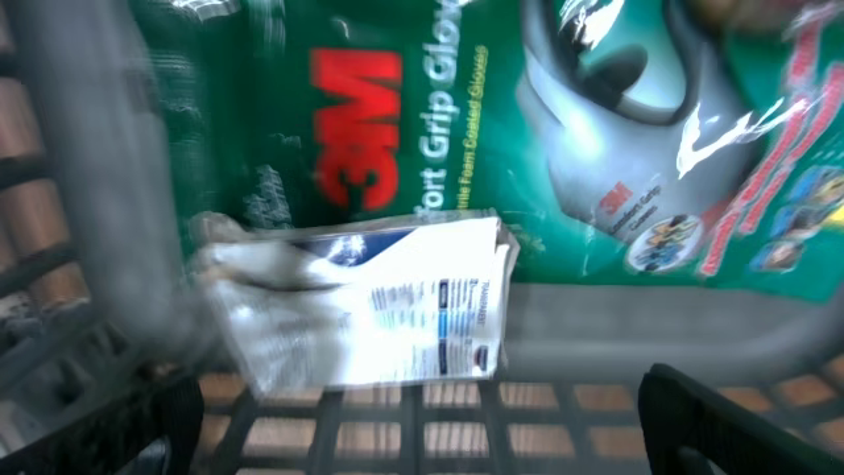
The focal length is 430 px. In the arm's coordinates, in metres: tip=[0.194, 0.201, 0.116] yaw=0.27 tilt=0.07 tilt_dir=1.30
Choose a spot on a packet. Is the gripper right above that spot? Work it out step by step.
Packet: pixel (330, 110)
Where the gripper would land: (415, 260)
Offset right in the image: about -0.032 m
Offset up in the image: about 0.049 m
Image right, in the arm's axes = (cos(yaw), sin(yaw)) = (cos(0.27), sin(0.27)) = (0.964, 0.267)
Image up, in the arm's axes = (-sin(yaw), cos(yaw)) = (-0.267, 0.964)
Move = offset right * image right + offset up * image up = -0.032 * (0.964, 0.267) + 0.049 * (-0.267, 0.964) = (-0.044, 0.039) m
Goal = tip + move = (0.194, 0.201) + (-0.044, 0.039) = (0.150, 0.240) m
Length of the move = sqrt((-0.044)^2 + 0.039^2) = 0.059 m
Lined up (within 0.02 m)? 0.059 >= 0.02, so no
